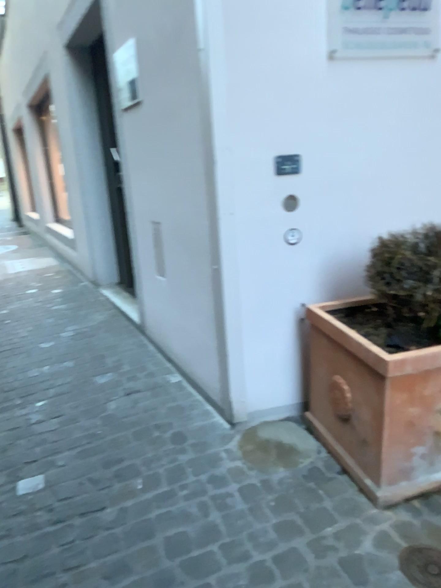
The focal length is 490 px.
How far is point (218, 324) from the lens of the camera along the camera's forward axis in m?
2.11

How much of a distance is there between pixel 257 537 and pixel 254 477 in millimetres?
282

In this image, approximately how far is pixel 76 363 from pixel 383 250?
2.00 metres

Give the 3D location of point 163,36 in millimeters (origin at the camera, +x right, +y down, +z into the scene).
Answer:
(-236, -1048, 2029)

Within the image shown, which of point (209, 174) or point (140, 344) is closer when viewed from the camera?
point (209, 174)

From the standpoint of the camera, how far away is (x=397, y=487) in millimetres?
1652

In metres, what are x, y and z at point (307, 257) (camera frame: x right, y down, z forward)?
(0.38, -0.13, 2.06)

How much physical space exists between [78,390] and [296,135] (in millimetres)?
1705

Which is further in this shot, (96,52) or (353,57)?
(96,52)

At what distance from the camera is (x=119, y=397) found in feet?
8.19

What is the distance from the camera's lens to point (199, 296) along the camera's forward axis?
2236 millimetres

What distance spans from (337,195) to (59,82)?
3.21 metres

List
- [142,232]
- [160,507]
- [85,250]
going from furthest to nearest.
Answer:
[85,250], [142,232], [160,507]

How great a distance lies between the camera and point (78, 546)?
5.16 ft

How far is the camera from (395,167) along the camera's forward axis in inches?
82.0

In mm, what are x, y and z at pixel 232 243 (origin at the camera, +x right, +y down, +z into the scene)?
(50, -177, 1952)

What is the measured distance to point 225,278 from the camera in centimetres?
197

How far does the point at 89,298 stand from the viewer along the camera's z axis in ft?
14.0

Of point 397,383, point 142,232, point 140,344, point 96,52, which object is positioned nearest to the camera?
point 397,383

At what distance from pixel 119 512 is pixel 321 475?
0.74m

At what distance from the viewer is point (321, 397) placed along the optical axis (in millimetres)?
2025

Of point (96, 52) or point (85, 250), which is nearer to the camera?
point (96, 52)

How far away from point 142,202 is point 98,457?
4.78 ft
